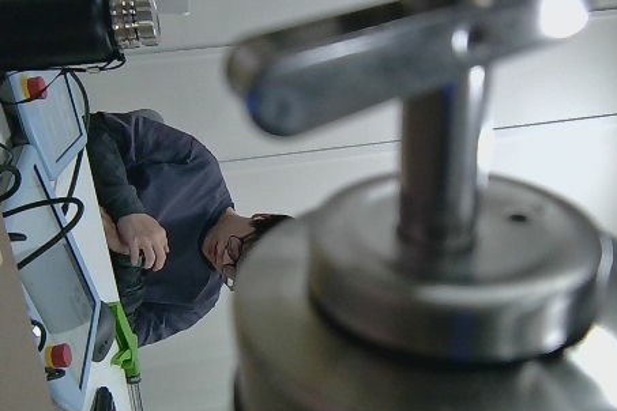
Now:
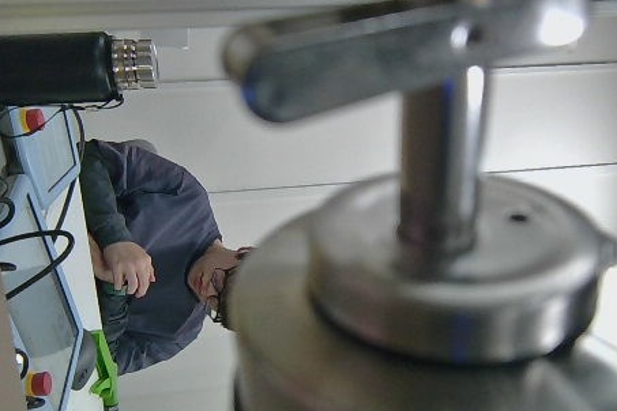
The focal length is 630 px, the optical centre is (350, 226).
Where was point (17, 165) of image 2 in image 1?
[21, 135]
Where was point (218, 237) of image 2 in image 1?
[230, 205]
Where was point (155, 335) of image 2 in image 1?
[173, 305]
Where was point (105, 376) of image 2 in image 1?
[125, 347]
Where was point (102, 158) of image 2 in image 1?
[109, 130]
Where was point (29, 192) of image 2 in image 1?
[36, 163]
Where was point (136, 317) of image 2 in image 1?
[153, 288]
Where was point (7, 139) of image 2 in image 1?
[9, 107]
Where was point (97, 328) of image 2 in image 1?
[114, 300]
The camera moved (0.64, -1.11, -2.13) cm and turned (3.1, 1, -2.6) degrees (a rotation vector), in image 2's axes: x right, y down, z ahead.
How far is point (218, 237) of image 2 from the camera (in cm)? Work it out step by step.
In image 1: (230, 205)
Lens distortion: small
With the camera's turn undone = (230, 205) rotated by (-3.1, -1, 2.6) degrees = (219, 233)
Shift in y = 233 - 237 = -4 px, too small to triangulate
Depth ≈ 155.8 cm
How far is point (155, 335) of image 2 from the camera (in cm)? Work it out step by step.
In image 1: (173, 305)
Lens distortion: small
With the camera's turn undone = (173, 305) rotated by (-3.1, -1, 2.6) degrees = (155, 332)
Shift in y = 332 - 335 = -3 px, too small to triangulate
Depth ≈ 147.5 cm
